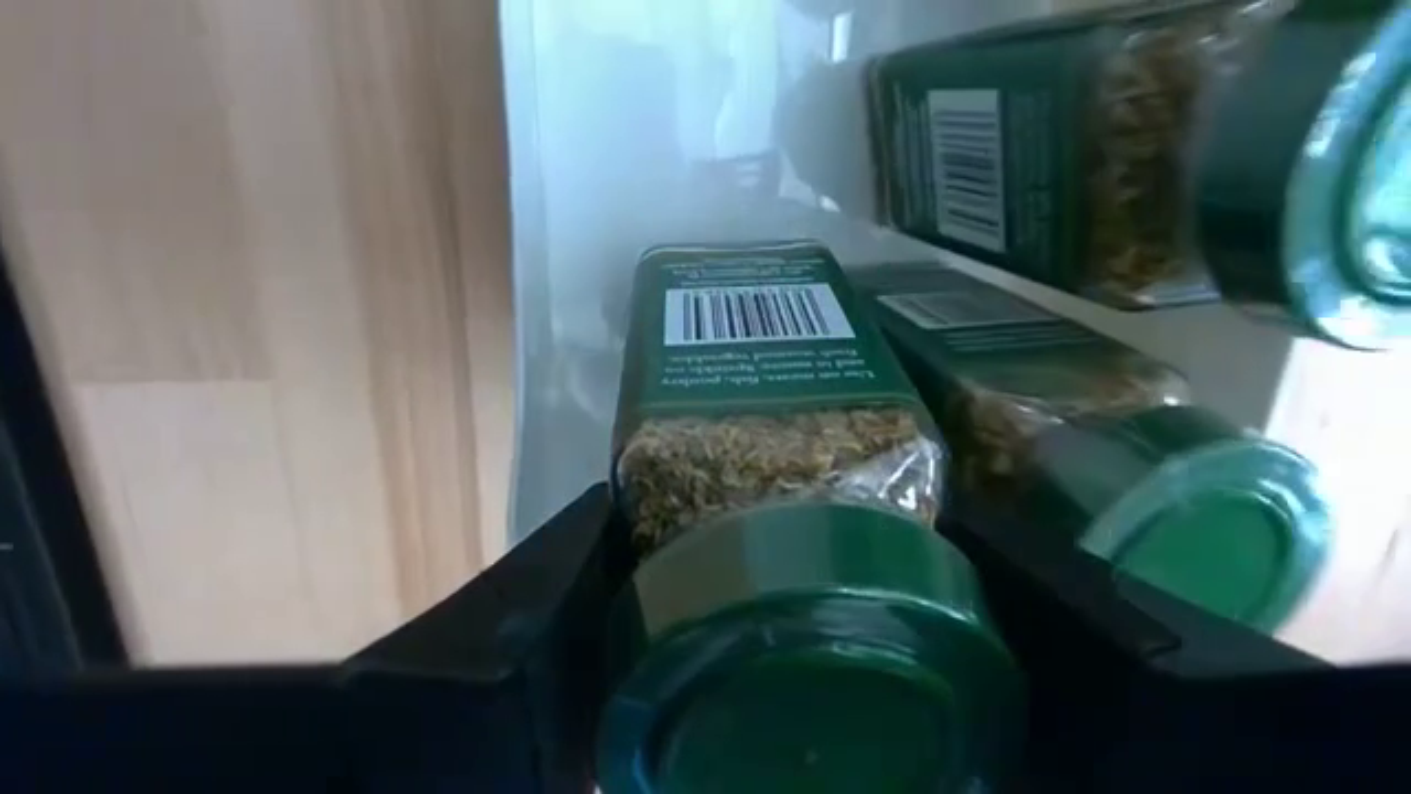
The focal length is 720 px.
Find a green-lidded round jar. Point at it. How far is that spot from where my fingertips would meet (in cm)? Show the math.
Where the fingertips would meet: at (776, 518), depth ~ 10.9 cm
Green-lidded round jar: at (816, 671), depth ~ 6.0 cm
Forward = object depth - fingertip depth = 6.0 - 10.9 = -4.9 cm
Right of the fingertips ~ -0.1 cm
Down from the fingertips ~ 0.5 cm
Distance = sqrt(forward**2 + right**2 + down**2) = sqrt((-4.9)**2 + (-0.1)**2 + 0.5**2) = 4.9 cm
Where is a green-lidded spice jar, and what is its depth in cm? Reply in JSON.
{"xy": [1143, 151], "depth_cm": 9.3}
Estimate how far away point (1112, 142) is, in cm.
9.6
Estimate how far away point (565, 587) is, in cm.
7.0
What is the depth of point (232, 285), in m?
0.167
